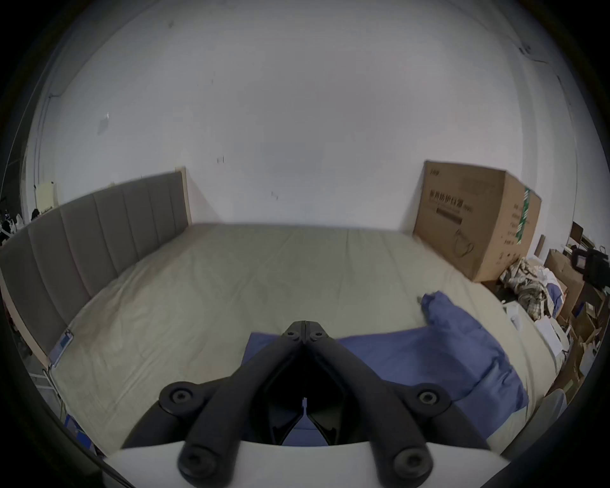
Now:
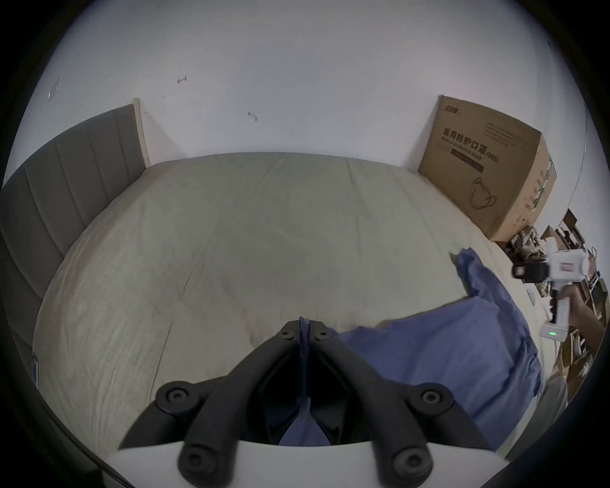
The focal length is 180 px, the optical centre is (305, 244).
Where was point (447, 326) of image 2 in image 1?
[396, 343]
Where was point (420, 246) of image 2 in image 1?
[388, 292]
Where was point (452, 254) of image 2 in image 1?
[418, 297]
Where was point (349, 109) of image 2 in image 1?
[348, 187]
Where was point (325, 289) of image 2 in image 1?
[310, 315]
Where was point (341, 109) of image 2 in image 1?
[342, 188]
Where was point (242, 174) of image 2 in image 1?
[265, 242]
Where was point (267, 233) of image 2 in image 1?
[280, 283]
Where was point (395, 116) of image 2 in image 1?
[387, 188]
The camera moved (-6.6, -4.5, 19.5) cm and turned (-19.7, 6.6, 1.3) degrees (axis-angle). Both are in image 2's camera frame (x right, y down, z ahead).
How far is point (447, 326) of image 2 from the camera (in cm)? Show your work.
Match in image 1: (396, 343)
Lens distortion: too large to triangulate
Estimated depth ~ 21.2 cm
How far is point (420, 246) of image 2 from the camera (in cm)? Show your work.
Match in image 1: (388, 292)
Lens distortion: too large to triangulate
Estimated depth ~ 36.2 cm
